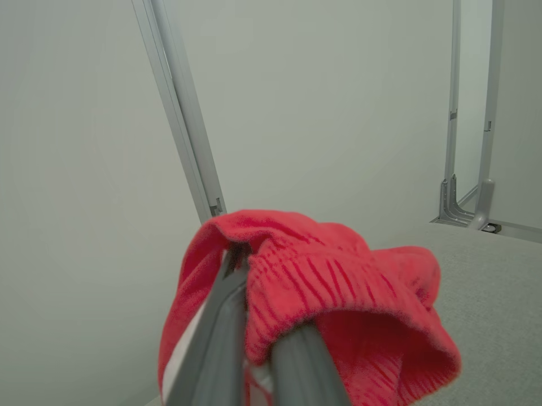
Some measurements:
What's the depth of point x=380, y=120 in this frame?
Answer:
approx. 0.883 meters
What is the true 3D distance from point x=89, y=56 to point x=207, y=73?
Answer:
approx. 0.206 meters
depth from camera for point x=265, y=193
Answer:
approx. 0.698 meters
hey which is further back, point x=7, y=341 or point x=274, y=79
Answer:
point x=274, y=79
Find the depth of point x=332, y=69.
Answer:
approx. 0.734 meters
